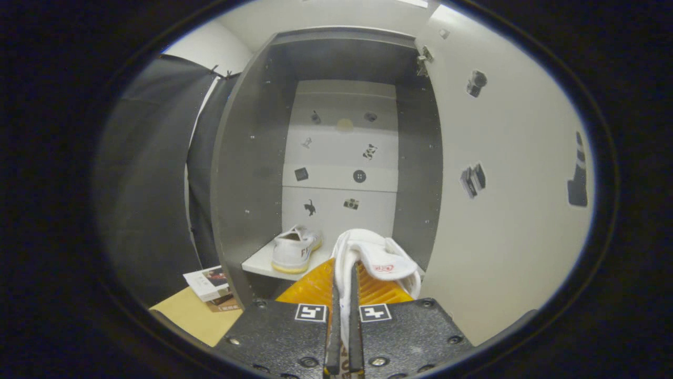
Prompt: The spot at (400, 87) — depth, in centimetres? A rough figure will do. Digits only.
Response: 41

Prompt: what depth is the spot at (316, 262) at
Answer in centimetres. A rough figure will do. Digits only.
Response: 33

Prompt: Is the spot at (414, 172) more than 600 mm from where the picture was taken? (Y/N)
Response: N

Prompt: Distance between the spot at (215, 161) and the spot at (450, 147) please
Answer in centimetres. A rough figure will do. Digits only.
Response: 35

